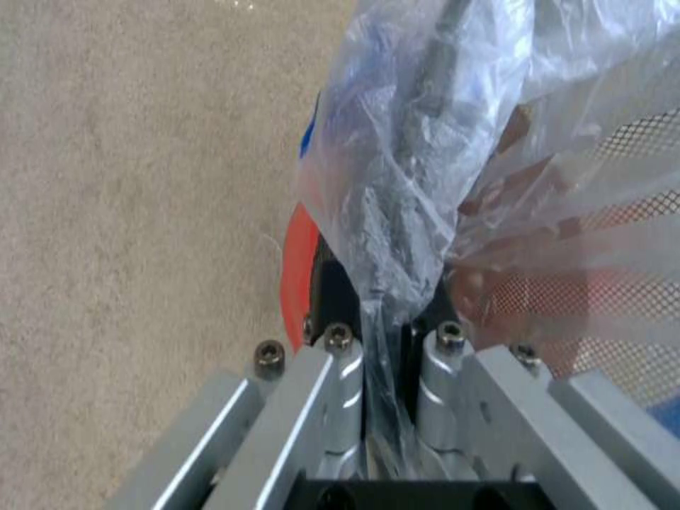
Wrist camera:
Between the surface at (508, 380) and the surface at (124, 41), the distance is 45 cm.
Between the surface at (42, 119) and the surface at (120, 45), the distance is 10 cm.
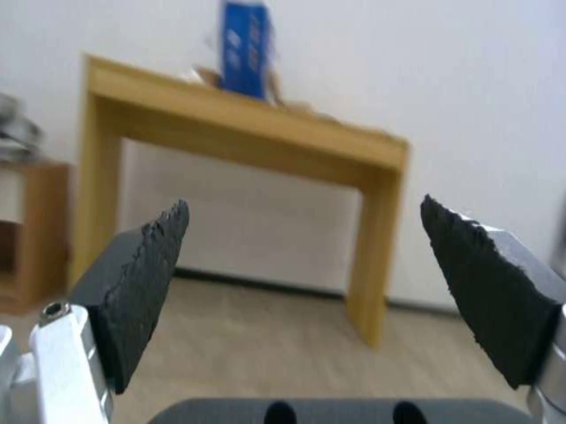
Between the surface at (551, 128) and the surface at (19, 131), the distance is 290 cm.
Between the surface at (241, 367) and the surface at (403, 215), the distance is 123 cm.
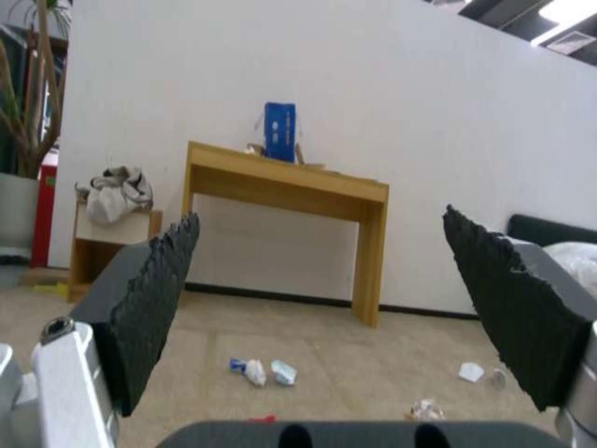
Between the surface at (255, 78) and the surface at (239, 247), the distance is 99 cm.
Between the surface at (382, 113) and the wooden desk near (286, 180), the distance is 110 cm.
